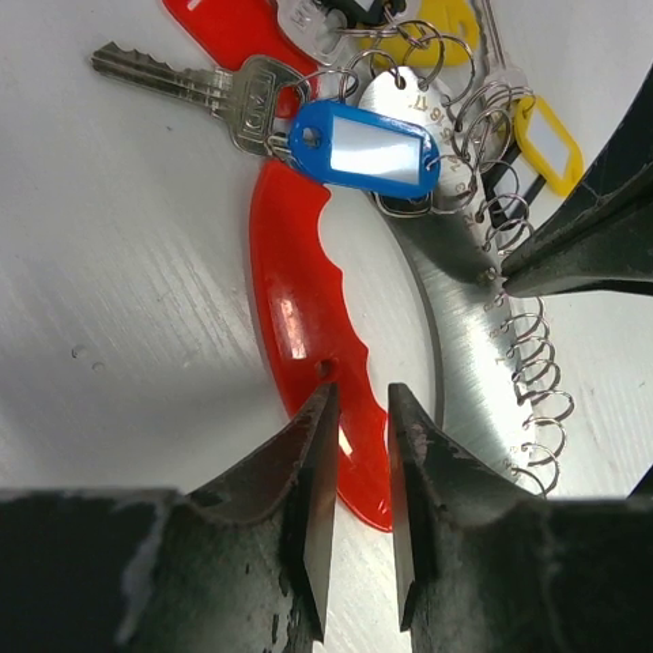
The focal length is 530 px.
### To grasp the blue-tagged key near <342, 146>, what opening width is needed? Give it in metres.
~0.021 metres

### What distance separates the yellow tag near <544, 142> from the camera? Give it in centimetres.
~20.0 centimetres

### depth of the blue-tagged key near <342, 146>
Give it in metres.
~0.145 metres

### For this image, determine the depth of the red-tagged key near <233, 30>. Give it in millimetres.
~133 millimetres

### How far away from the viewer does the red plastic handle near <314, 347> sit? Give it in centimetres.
~15.2 centimetres

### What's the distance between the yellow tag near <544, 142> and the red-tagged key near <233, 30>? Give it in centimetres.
~12.1 centimetres

